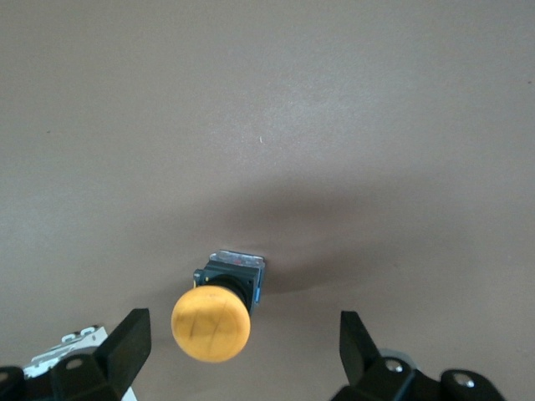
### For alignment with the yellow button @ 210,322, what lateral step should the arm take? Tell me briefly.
Something like 1.8 cm left.

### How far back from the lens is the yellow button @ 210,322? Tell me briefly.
Around 15.4 cm.

